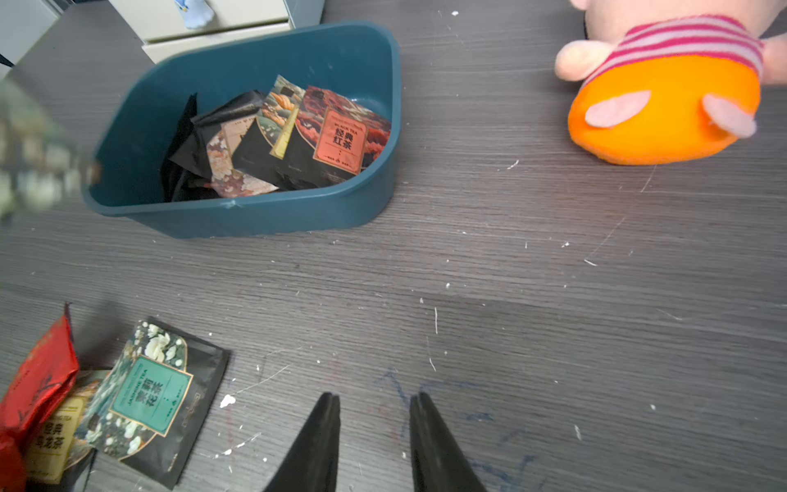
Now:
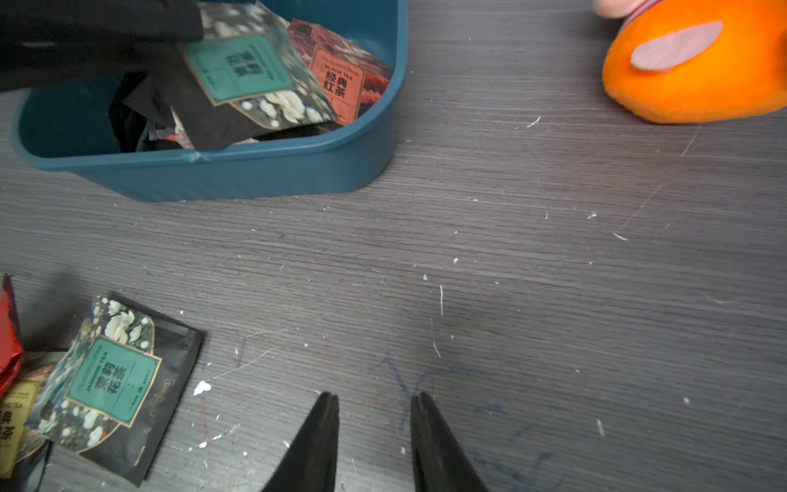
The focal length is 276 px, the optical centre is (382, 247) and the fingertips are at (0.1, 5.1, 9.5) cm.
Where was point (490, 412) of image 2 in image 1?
[480, 420]
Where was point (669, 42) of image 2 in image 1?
[612, 105]
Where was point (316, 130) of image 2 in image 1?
[327, 177]
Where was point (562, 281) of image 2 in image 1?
[541, 302]
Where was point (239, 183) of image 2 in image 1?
[262, 223]
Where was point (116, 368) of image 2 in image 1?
[154, 384]
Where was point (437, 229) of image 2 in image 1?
[431, 258]
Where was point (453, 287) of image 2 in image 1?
[445, 309]
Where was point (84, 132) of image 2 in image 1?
[137, 183]
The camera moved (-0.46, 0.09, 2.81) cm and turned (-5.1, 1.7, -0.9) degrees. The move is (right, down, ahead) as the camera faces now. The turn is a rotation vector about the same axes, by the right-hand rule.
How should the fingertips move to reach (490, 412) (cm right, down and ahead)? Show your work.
Match in image 1: (480, 420)
Lens distortion: small
With the camera's turn undone = (480, 420) rotated by (5.1, -1.7, 0.9) degrees = (464, 387)
Parallax in x = 464 - 490 = -26 px
Pixels from centre = 464 - 382 = 82 px
Depth = (focal length * move right - pixels from centre * move ahead) / parallax = (276 * (-0.46) - 82 * 2.81) / (-26) = (-126.96 - 230.42) / (-26) = -357.38 / (-26) = 13.7 cm
Right of the camera: about 5.4 cm
Down from the camera: about 7.7 cm
Offset = (right, down, depth) - fingertips = (5.4, 7.7, 13.7) - (0.1, 5.1, 9.5) = (5.3, 2.6, 4.2) cm
Would closing now pinch that exact spot? no
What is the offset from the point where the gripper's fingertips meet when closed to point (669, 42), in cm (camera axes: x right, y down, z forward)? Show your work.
Match in image 1: (612, 105)
Lens distortion: small
With the camera's turn undone = (612, 105) rotated by (5.1, -1.7, 0.9) degrees = (612, 80)
Parallax in x = 612 - 669 = -57 px
Pixels from centre = 612 - 382 = 230 px
Depth = (focal length * move right - pixels from centre * move ahead) / parallax = (276 * (-0.46) - 230 * 2.81) / (-57) = (-126.96 - 646.3) / (-57) = -773.26 / (-57) = 13.6 cm
Right of the camera: about 14.2 cm
Down from the camera: about -9.4 cm
Offset = (right, down, depth) - fingertips = (14.2, -9.4, 13.6) - (0.1, 5.1, 9.5) = (14.1, -14.5, 4.1) cm
Would closing now pinch that exact spot? no
